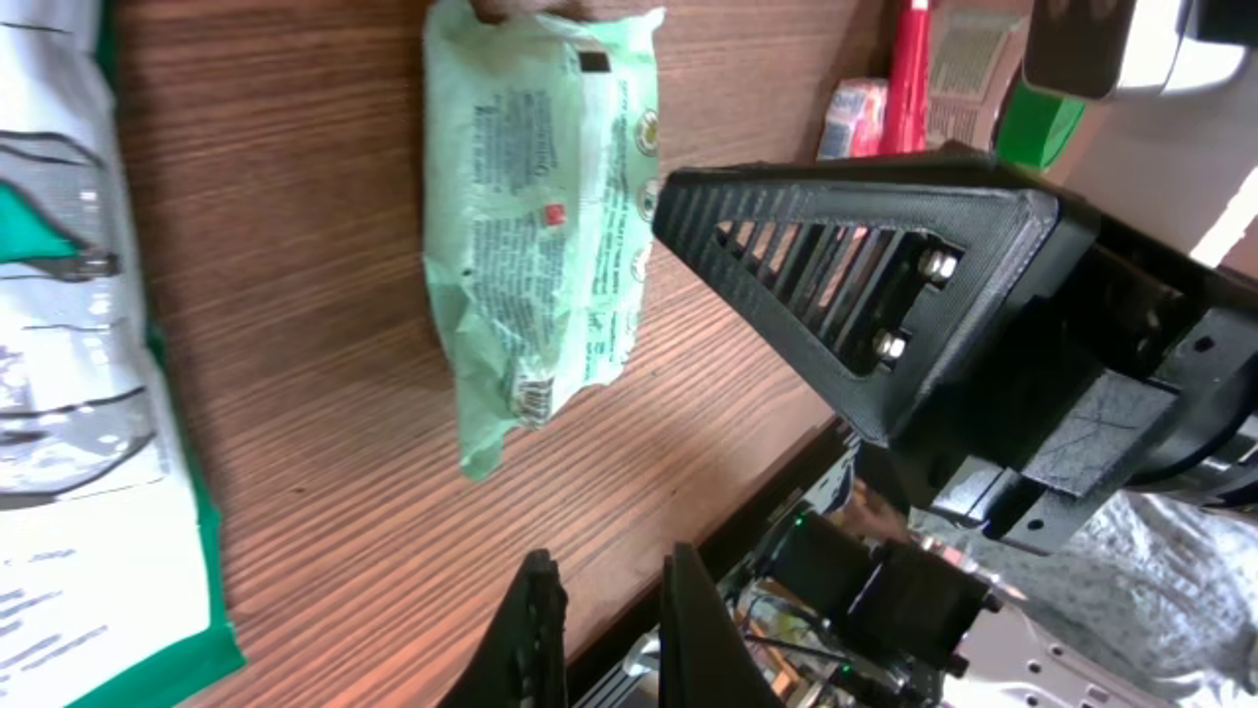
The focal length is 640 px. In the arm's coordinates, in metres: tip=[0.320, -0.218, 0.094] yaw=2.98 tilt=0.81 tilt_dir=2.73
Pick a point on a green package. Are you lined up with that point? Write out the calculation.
Green package: pixel (543, 97)
Where the gripper would land, going straight down: (311, 306)
Error right in the picture ≈ 0.053 m
Error up in the picture ≈ 0.045 m
Picture right, in the arm's axes = (cos(yaw), sin(yaw)) = (cos(2.98), sin(2.98)) = (-0.987, 0.161)
Picture up, in the arm's axes = (-sin(yaw), cos(yaw)) = (-0.161, -0.987)
Move = error right × picture right + error up × picture up = 0.053 × (-0.987, 0.161) + 0.045 × (-0.161, -0.987) = (-0.060, -0.036) m
New position = tip + move = (0.320, -0.218) + (-0.060, -0.036) = (0.260, -0.254) m
Length of the move = √((-0.060)² + (-0.036)²) = 0.070 m
Lined up (within 0.02 m)? 0.070 ≥ 0.02, so no
